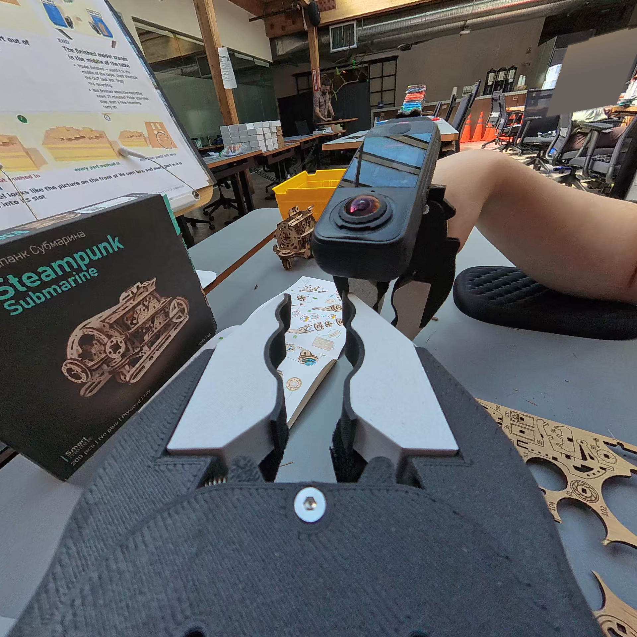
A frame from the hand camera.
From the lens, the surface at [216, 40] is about 137 in away.
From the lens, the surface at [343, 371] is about 11 in away.
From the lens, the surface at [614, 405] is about 9 in away.
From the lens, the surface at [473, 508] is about 2 in away.
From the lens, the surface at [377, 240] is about 4 in away.
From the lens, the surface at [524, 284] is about 14 in away.
